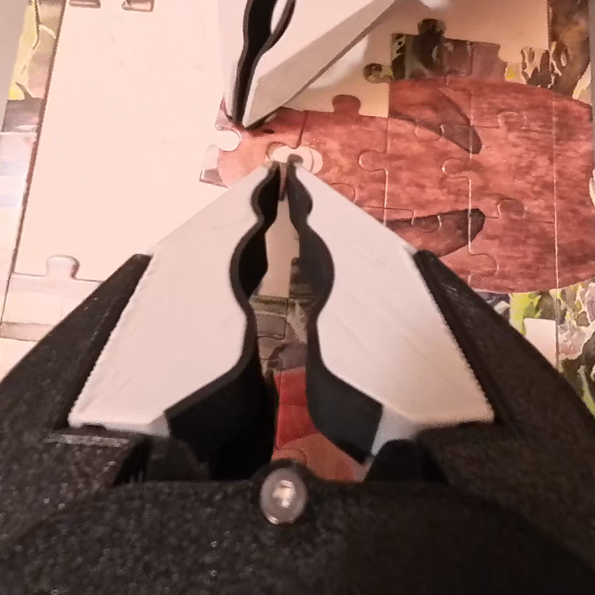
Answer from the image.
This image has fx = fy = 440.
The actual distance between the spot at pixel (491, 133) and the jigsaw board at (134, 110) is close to 133 mm.
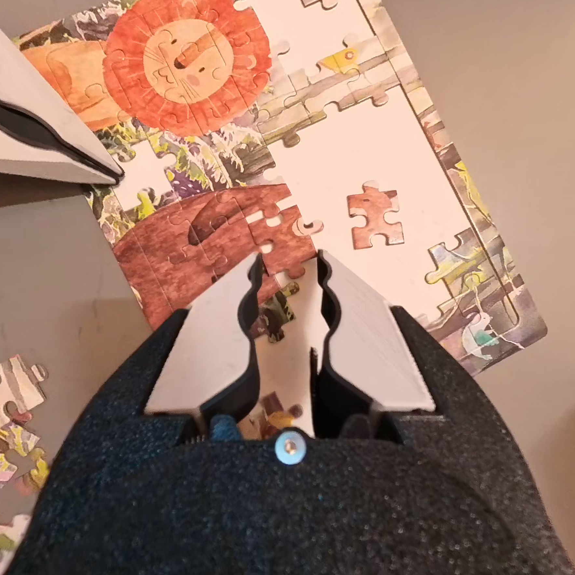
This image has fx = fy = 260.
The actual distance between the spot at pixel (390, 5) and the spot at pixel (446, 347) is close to 219 mm.
